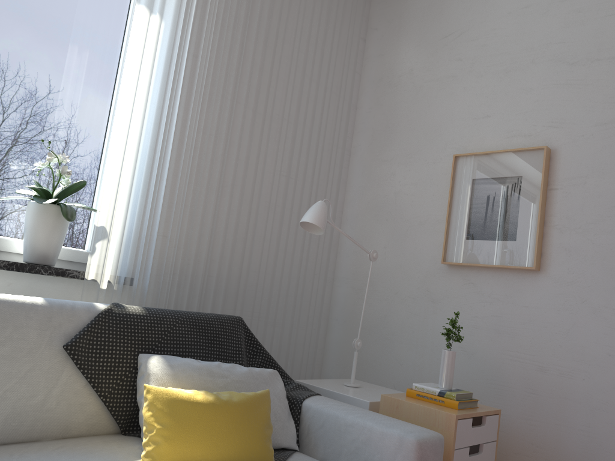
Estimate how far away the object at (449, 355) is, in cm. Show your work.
Edge pixels: (454, 312), (449, 390)
Real size ≈ 29.0 cm
Size in pixels = √((454 − 449)² + (390 − 312)²) = 78 px
Focal length ≈ 530 px
Distance from the camera = focal length × real size ÷ size in pixels = 530 × 29.0 ÷ 78 = 197.1 cm
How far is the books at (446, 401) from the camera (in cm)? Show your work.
Edge pixels: (406, 394), (477, 406)
Real size ≈ 26.6 cm
Size in pixels = √((477 − 406)² + (406 − 394)²) = 72 px
Distance from the camera = focal length × real size ÷ size in pixels = 530 × 26.6 ÷ 72 = 195.8 cm
